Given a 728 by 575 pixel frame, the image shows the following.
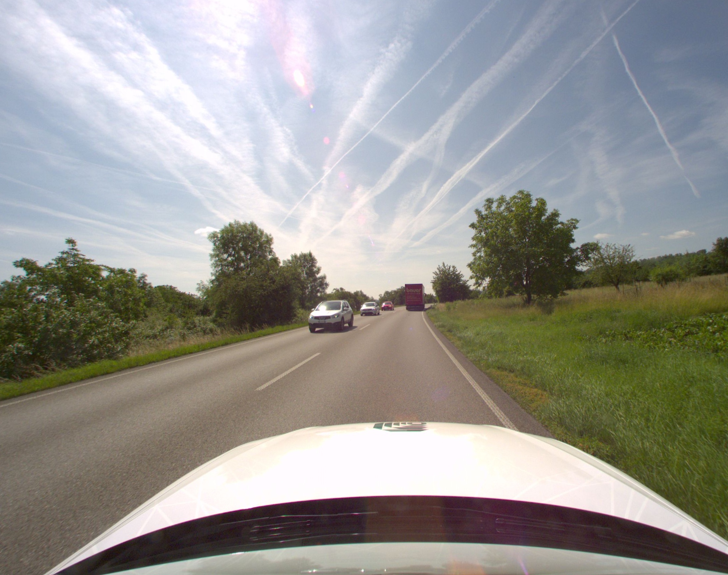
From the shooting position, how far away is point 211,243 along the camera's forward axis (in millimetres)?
33535

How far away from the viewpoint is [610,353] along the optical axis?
5781mm

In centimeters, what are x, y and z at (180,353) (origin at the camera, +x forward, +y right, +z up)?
(1077, -569, -208)

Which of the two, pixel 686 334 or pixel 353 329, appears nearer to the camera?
pixel 686 334

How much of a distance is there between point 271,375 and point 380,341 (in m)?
5.89

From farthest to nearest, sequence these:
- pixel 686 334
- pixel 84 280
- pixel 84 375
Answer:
pixel 84 280 > pixel 686 334 > pixel 84 375

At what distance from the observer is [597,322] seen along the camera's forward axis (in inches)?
404

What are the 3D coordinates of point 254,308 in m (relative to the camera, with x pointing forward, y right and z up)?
(25.22, -8.07, -1.61)

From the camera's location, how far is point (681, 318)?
10240 millimetres

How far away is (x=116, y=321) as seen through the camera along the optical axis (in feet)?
39.0

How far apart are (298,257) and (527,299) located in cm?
3515

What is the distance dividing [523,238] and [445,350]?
19526 mm

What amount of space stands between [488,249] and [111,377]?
82.9ft

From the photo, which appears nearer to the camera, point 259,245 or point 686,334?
point 686,334

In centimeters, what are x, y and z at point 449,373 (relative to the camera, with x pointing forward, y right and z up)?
(658, 182, -178)

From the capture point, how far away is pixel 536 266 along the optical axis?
75.1 ft

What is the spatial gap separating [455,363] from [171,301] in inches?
2662

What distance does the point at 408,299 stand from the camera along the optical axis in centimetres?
4620

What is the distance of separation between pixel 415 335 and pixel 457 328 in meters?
2.02

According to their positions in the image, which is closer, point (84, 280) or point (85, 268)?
point (85, 268)

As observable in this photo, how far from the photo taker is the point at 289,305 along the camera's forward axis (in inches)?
1110

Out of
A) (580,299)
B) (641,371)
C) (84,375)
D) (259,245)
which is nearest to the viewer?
(641,371)

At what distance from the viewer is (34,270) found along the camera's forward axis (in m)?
24.4
